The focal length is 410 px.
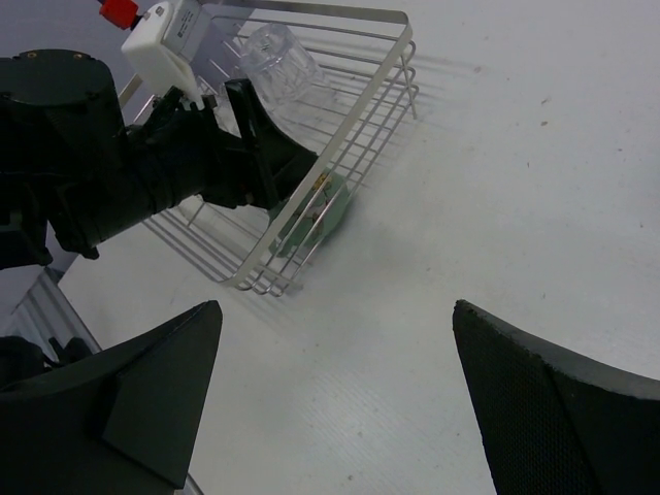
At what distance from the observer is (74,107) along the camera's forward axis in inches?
8.16

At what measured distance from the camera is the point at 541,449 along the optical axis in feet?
0.27

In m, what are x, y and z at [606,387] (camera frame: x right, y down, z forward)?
(0.046, 0.023, 0.068)

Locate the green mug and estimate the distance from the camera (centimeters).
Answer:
(315, 222), 40.2 centimeters

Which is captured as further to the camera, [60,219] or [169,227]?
[169,227]

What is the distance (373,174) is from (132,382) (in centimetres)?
39.2

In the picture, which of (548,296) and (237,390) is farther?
(237,390)

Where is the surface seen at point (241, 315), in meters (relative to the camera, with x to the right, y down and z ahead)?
(-0.110, 0.069, 0.461)

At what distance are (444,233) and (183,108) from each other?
250mm

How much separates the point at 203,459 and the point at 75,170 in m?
0.32

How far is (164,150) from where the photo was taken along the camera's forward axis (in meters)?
0.27

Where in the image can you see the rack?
(361, 93)

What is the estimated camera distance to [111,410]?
78 mm

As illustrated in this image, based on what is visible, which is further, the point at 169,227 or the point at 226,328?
the point at 169,227

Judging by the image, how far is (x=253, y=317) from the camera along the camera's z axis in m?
0.45

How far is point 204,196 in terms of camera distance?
326 mm

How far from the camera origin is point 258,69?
0.44 meters

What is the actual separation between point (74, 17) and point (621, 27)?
689 millimetres

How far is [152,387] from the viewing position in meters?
0.10
